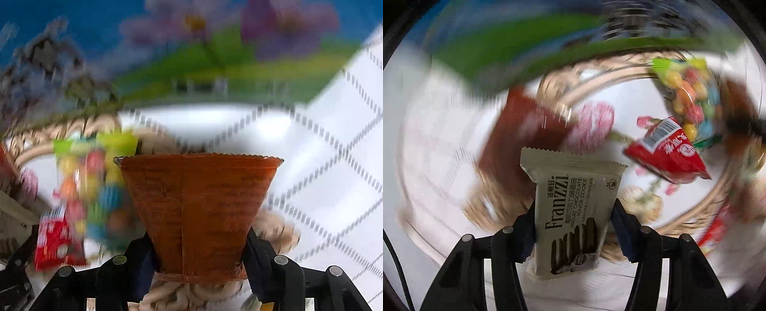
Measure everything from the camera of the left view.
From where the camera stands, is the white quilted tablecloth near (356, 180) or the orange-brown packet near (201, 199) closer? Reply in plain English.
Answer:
Between the white quilted tablecloth near (356, 180) and the orange-brown packet near (201, 199), the one more in the foreground is the orange-brown packet.
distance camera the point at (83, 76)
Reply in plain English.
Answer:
Looking through the camera, the point at (83, 76) is about 73mm away.
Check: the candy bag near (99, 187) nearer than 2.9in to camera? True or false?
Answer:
False.
